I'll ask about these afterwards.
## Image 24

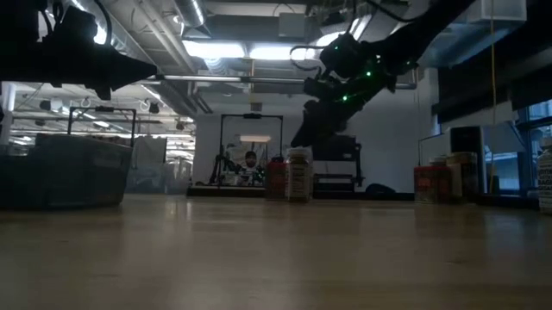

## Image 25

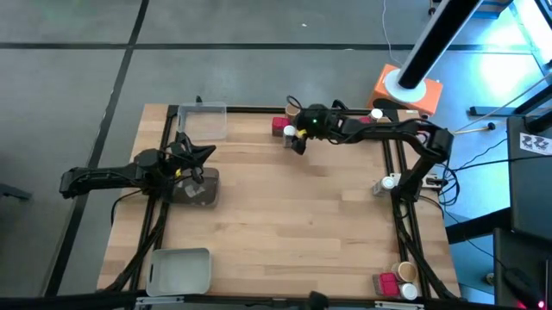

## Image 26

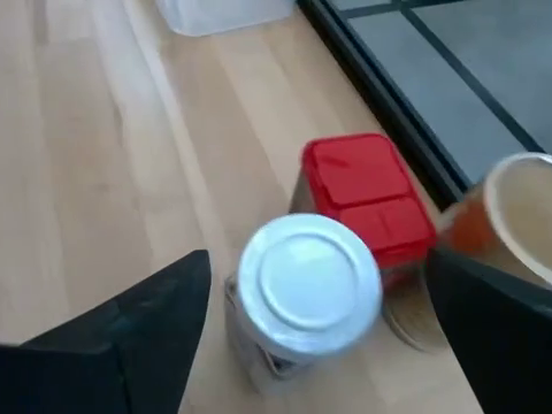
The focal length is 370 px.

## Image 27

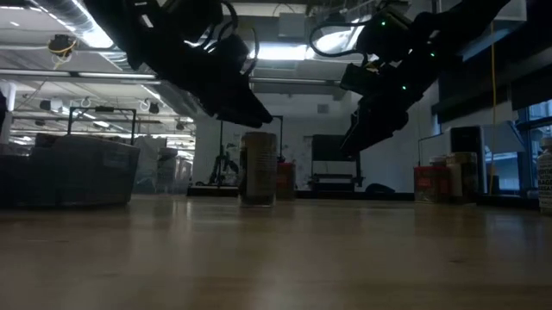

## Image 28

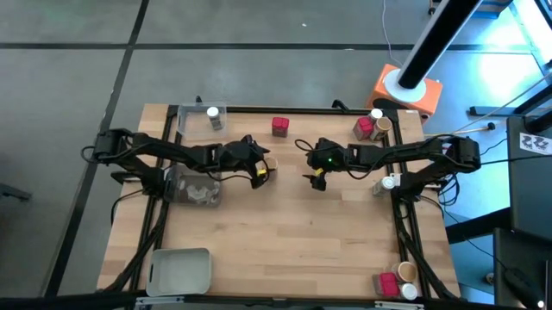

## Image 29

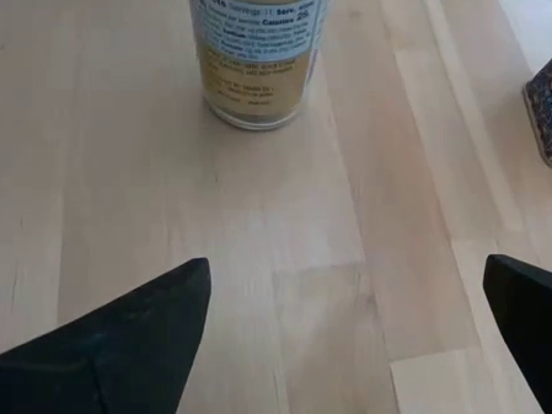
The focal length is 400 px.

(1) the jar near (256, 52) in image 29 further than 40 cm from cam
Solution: no
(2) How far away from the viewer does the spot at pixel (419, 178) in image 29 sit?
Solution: Roughly 21.5 cm.
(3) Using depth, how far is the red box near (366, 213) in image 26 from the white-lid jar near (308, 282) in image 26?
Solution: I'd say 5.7 cm.
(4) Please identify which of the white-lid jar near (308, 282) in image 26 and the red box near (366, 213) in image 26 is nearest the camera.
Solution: The white-lid jar.
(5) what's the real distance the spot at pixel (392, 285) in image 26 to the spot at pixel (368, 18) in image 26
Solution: Roughly 197.5 cm.
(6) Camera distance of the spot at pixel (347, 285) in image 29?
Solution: It's 18.9 cm away.
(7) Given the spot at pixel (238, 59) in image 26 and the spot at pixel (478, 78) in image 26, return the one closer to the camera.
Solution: Looks like the spot at pixel (238, 59) in image 26.
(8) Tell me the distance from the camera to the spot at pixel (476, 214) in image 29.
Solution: It's about 20.9 cm away.
